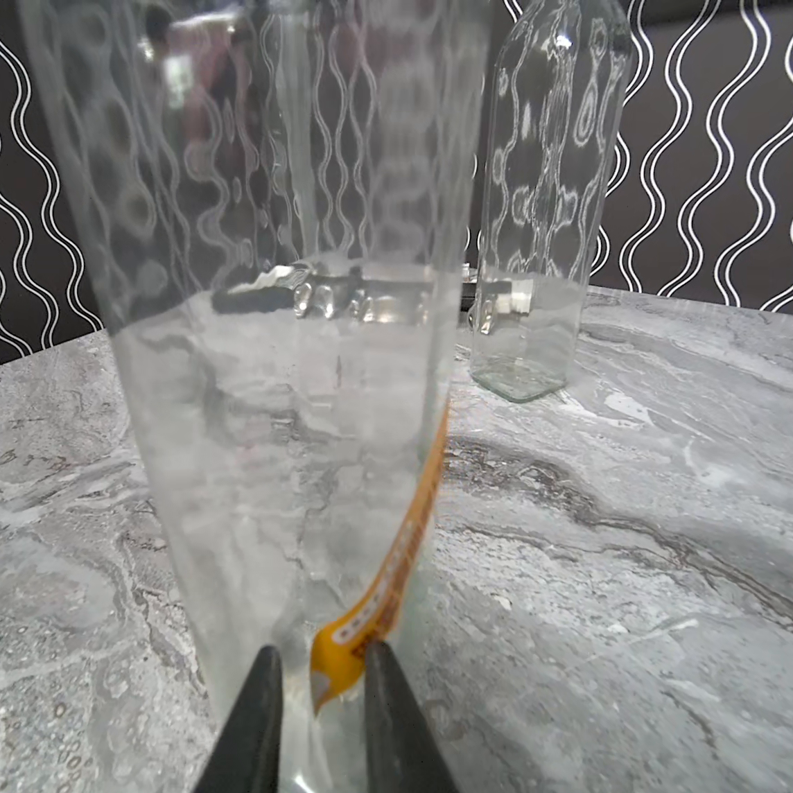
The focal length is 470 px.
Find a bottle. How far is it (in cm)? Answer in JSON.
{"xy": [567, 53], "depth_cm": 23.0}
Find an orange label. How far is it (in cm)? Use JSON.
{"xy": [341, 642], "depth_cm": 8.5}
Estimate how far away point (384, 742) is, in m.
0.070
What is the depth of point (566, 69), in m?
0.232
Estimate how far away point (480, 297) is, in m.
0.317
